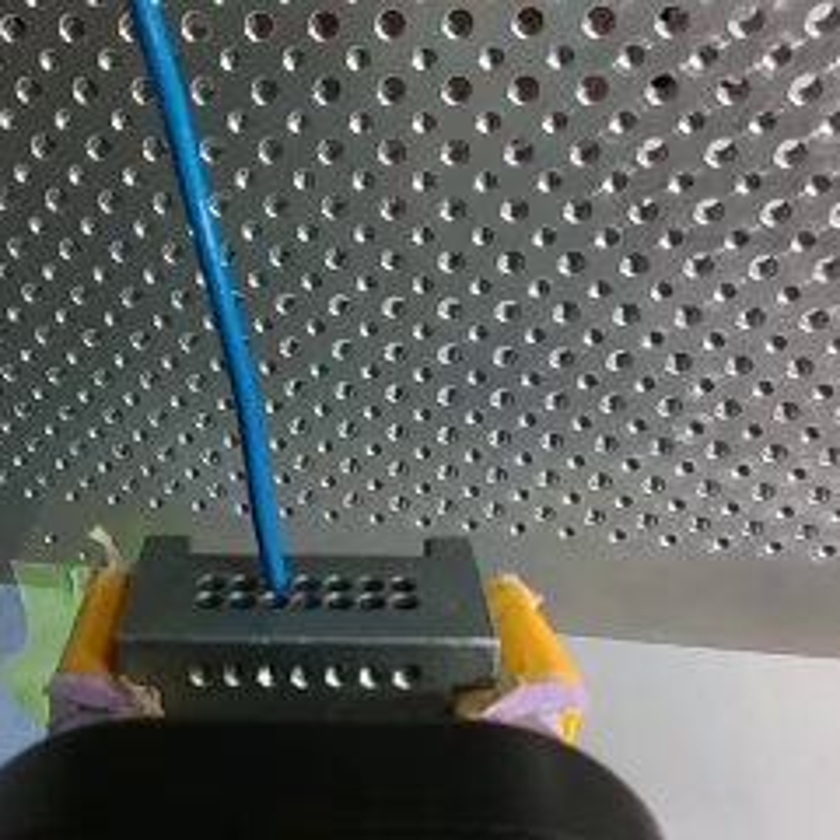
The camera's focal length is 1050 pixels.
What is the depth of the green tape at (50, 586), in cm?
50.1
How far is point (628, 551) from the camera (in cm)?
44.2
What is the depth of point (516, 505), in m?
0.436
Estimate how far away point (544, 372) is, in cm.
38.9
